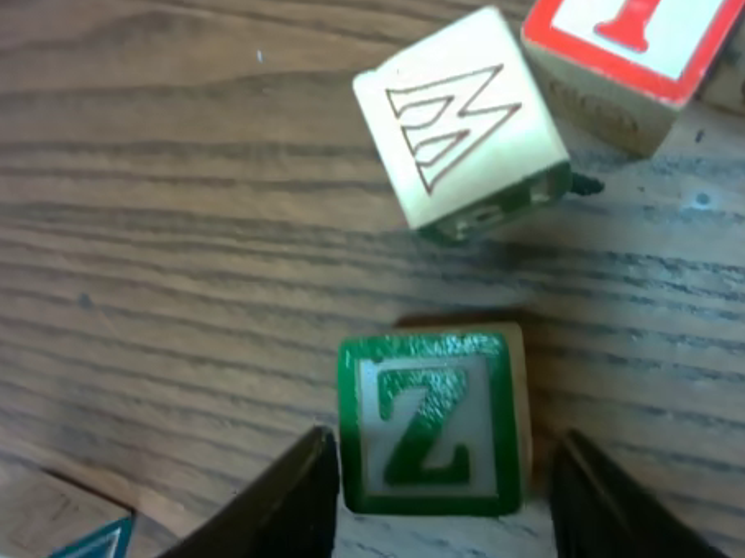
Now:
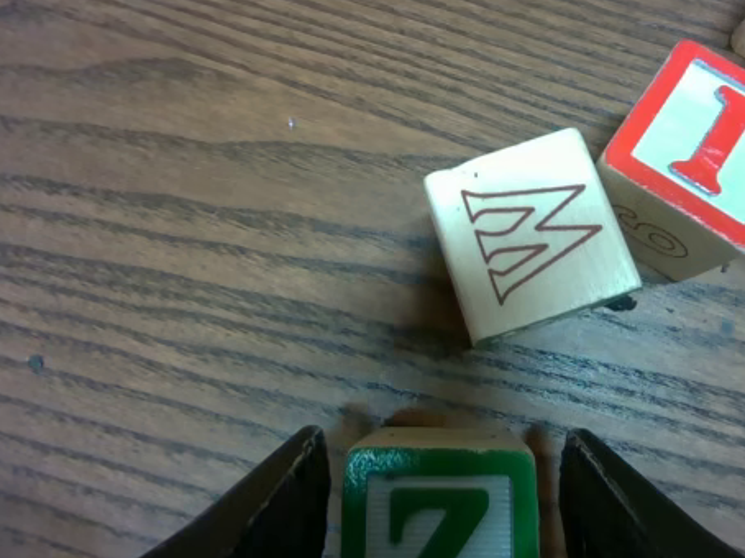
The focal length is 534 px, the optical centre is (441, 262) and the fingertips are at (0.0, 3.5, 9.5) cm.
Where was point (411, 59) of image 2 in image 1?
out of view
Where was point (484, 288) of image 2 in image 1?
[414, 180]
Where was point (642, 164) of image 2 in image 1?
[563, 33]
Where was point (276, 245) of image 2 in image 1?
[259, 173]
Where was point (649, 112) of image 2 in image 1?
out of view
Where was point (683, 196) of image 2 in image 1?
[607, 59]
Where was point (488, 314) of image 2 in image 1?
[419, 205]
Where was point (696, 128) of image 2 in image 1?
out of view
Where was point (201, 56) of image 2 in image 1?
[173, 5]
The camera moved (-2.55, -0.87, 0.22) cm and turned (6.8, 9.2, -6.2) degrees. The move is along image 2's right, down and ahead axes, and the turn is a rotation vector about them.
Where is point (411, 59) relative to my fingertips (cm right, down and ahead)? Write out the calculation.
Match in image 1: out of view, so can't triangulate
Depth ≈ 13.0 cm
Right of the camera = (x - centre x) × depth / focal length = (411 - 441) × 13.0 / 534 = -0.7 cm
Down from the camera = (y - centre y) × depth / focal length = (59 - 262) × 13.0 / 534 = -4.9 cm
Offset = (right, down, depth) - fingertips = (-0.7, -4.9, 13.0) - (0.0, 3.5, 9.5) = (-0.7, -8.4, 3.5) cm
Would closing now pinch that exact spot? no
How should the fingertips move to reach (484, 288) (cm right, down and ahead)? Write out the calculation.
Match in image 1: (414, 180)
Lens distortion: small
Without the rotation = (414, 180) rotated by (-6.8, -9.2, 6.2) degrees = (333, 236)
Parallax in x = 333 - 484 = -151 px
Pixels from centre = 333 - 441 = -108 px
Depth = (focal length × move right - pixels from centre × move ahead) / parallax = (534 × (-2.55) - (-108) × 0.22) / (-151) = (-1361.7 - (-23.76)) / (-151) = -1337.94 / (-151) = 8.9 cm
Right of the camera = (x - centre x) × depth / focal length = (484 - 441) × 8.9 / 534 = 0.7 cm
Down from the camera = (y - centre y) × depth / focal length = (288 - 262) × 8.9 / 534 = 0.4 cm
Offset = (right, down, depth) - fingertips = (0.7, 0.4, 8.9) - (0.0, 3.5, 9.5) = (0.7, -3.1, -0.6) cm
Would closing now pinch that exact spot? no
